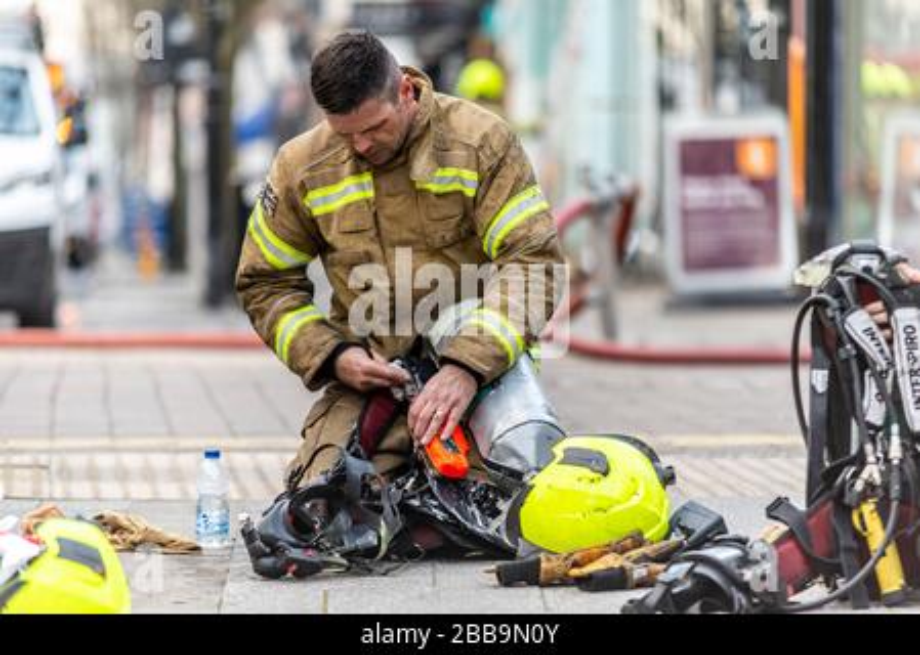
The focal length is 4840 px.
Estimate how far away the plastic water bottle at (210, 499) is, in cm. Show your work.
Endpoints: (213, 448), (212, 549)
Real span ≈ 28.2 cm
Span in pixels = sqrt((213 - 212)^2 + (549 - 448)^2) = 101 px
Depth = focal length * real span / span in pixels = 4840 * 28.2 / 101 = 1351.4 cm
